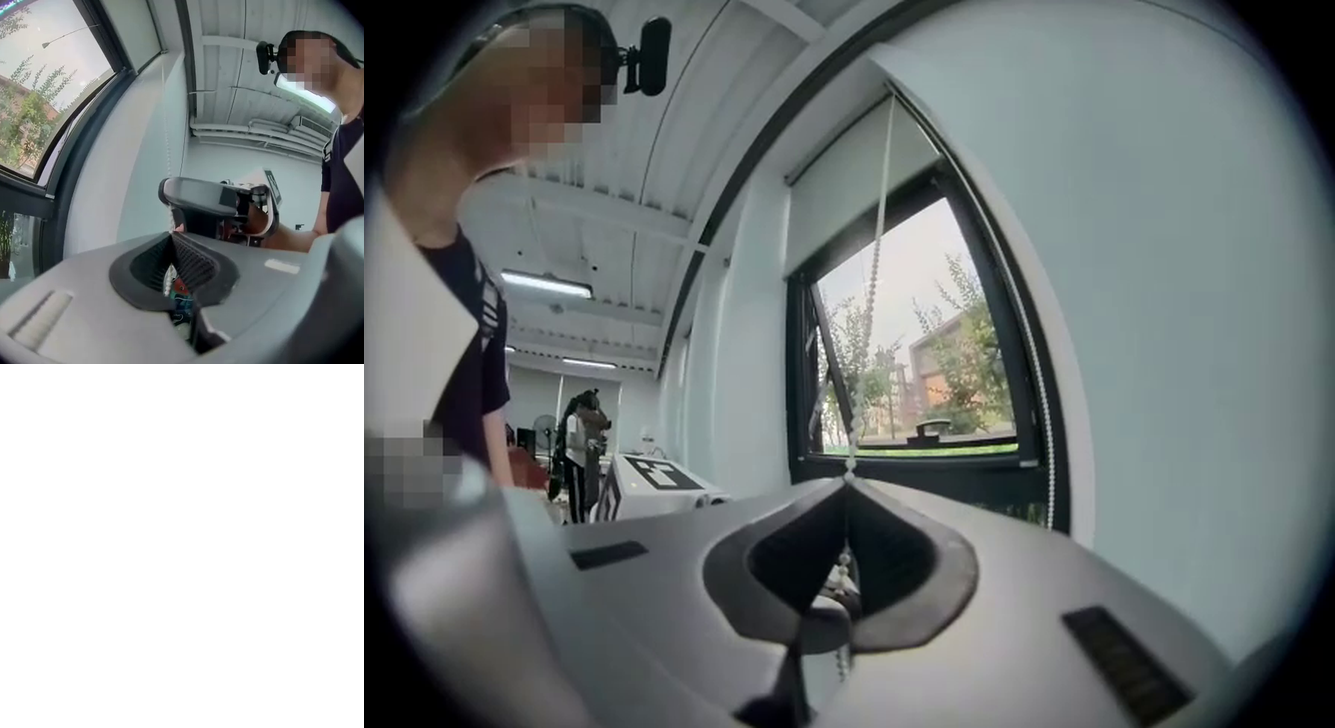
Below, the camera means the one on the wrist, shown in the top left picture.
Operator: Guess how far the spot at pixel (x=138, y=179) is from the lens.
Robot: ~28.2 centimetres
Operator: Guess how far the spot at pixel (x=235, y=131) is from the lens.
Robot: ~174.2 centimetres
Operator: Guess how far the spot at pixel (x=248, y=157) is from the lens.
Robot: ~192.5 centimetres
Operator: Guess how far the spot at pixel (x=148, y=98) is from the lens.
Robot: ~34.7 centimetres
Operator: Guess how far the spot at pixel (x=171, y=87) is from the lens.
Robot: ~47.2 centimetres
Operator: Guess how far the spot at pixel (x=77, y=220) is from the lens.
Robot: ~22.8 centimetres
